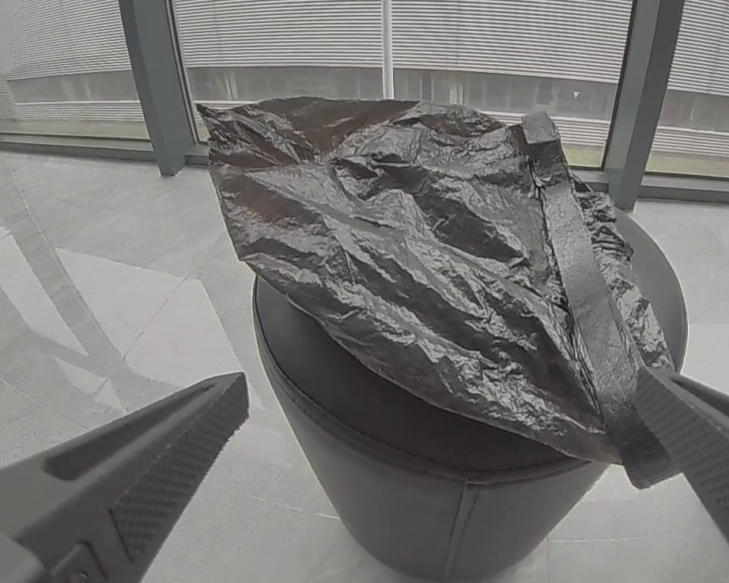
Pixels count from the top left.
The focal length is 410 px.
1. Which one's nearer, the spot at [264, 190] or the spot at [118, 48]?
the spot at [264, 190]
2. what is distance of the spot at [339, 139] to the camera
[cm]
roughly 30.3 centimeters
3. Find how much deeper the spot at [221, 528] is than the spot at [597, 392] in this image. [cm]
roughly 36.2 centimeters
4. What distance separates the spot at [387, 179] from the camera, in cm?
roughly 26.3 centimeters
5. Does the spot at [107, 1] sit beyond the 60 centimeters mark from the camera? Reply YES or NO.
YES
